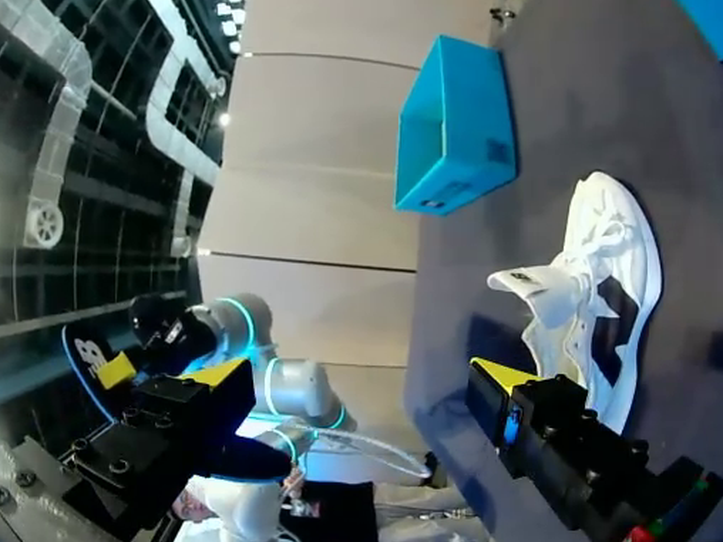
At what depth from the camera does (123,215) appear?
3.507 meters

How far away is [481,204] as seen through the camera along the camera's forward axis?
586 mm

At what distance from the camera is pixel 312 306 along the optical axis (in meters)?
1.854

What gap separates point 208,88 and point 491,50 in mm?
6002

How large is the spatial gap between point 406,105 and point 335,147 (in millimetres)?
1214

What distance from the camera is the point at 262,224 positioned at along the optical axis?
5.796 ft

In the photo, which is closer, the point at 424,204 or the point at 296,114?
the point at 424,204

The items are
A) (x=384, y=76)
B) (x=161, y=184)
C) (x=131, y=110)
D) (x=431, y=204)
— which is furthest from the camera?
(x=161, y=184)

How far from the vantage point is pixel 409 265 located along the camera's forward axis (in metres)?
1.828

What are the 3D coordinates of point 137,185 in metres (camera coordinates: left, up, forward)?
(3.617, 1.316, 3.689)

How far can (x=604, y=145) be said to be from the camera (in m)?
0.249

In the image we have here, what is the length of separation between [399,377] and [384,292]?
725 mm

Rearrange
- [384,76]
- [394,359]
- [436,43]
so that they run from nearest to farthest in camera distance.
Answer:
[436,43] → [384,76] → [394,359]

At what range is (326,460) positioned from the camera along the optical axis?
1.875 meters

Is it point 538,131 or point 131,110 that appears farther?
point 131,110

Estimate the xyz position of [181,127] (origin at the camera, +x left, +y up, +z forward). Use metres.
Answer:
(3.313, 2.582, 4.301)

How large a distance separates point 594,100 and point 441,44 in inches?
12.88

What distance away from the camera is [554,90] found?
32.4cm

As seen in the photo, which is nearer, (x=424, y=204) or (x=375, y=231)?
(x=424, y=204)

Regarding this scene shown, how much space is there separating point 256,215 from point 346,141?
758mm

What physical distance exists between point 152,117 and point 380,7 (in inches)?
155.36

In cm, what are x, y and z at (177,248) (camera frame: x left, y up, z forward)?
(383.4, 42.7, 538.4)

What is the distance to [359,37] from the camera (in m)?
1.580
